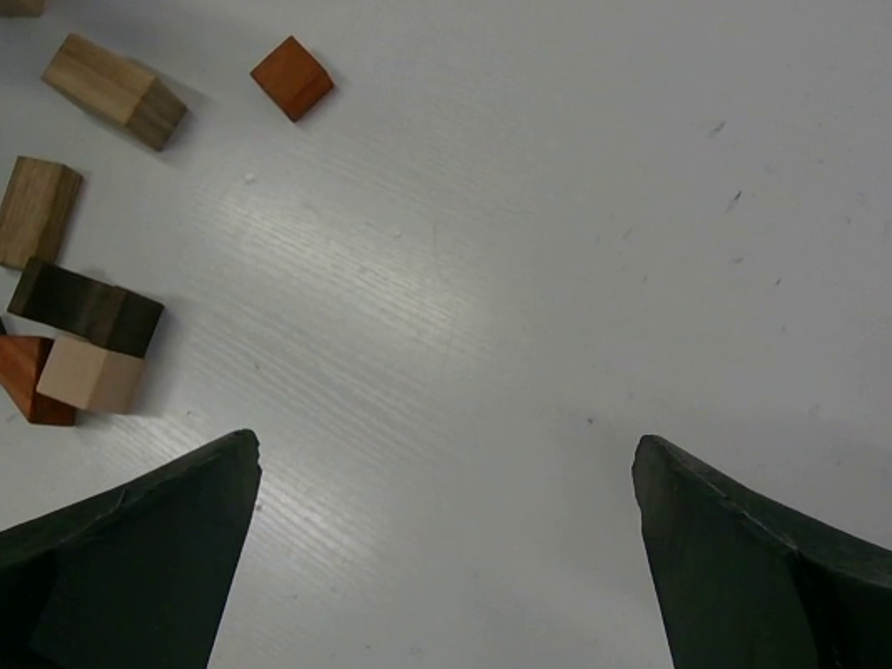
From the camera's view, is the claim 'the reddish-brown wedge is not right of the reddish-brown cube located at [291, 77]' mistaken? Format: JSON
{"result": "no"}
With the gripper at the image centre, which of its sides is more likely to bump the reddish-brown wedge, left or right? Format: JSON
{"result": "left"}
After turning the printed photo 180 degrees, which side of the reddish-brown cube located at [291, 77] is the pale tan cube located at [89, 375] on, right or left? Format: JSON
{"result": "right"}
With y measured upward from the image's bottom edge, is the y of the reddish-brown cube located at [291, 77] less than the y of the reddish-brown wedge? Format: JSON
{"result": "no"}
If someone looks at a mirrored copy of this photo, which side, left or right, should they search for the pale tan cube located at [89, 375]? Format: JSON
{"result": "right"}
